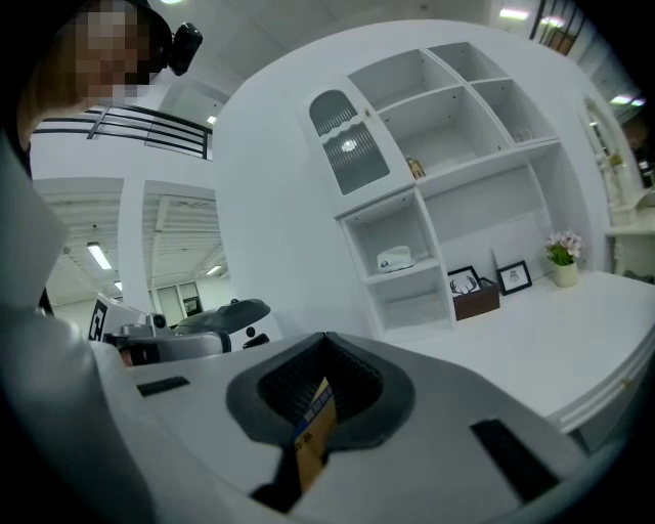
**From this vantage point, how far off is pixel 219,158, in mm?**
1421 mm

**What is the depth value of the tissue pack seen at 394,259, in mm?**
518 mm

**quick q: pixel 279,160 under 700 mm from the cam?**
No

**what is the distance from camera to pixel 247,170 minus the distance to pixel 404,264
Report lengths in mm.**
673 mm

